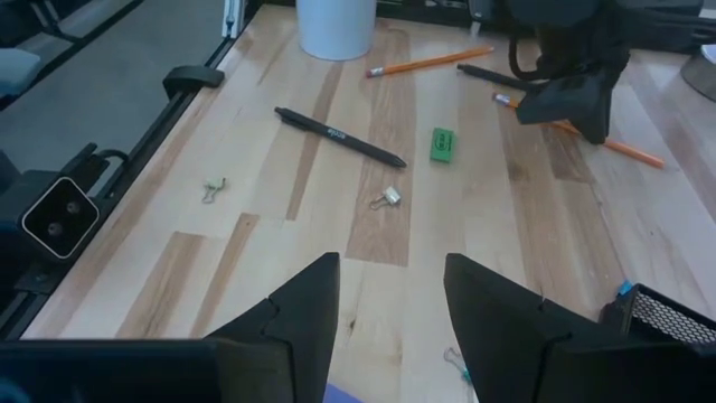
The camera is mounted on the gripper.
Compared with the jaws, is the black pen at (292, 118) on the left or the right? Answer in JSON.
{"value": "left"}
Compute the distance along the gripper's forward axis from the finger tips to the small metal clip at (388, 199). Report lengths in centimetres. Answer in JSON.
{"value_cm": 19.0}
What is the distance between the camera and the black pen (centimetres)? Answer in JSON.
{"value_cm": 35.6}
